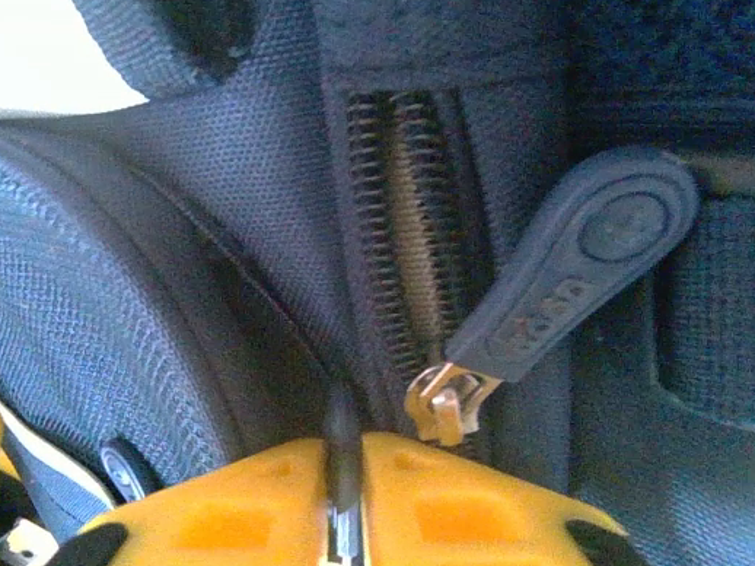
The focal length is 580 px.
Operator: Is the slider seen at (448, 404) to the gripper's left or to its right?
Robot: Right, judging by the image.
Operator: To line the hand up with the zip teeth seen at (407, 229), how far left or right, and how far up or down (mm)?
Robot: That's 8 mm right and 41 mm up.
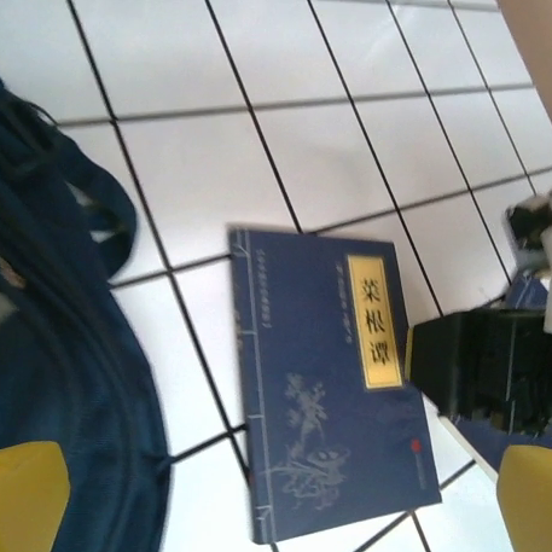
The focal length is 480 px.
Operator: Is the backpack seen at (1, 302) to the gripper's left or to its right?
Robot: Left, judging by the image.
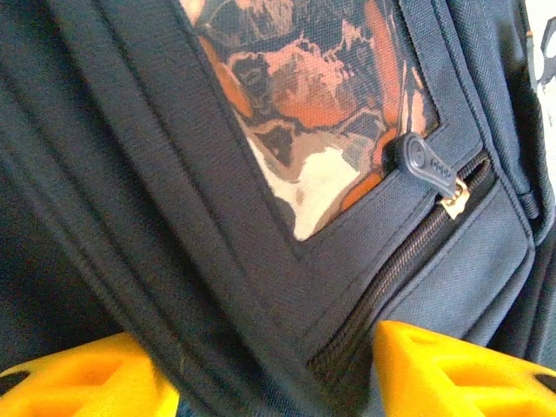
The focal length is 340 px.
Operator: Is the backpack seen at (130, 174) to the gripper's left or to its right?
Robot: Left, judging by the image.
